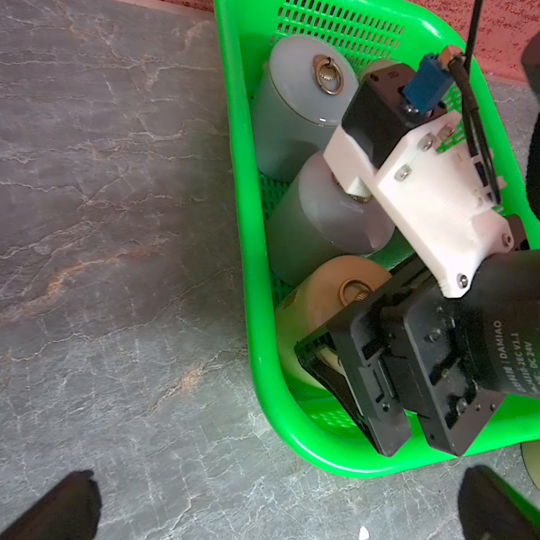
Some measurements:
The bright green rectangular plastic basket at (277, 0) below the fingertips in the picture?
no

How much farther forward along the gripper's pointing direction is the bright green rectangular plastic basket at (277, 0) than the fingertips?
33.8 cm

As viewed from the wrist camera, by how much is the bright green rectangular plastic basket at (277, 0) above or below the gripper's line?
13.9 cm up

